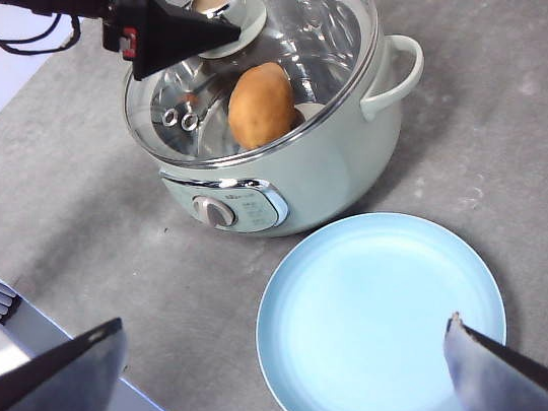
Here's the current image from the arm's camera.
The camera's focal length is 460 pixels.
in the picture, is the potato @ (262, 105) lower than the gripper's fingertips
no
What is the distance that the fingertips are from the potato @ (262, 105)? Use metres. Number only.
0.330
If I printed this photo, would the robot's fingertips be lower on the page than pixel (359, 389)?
no
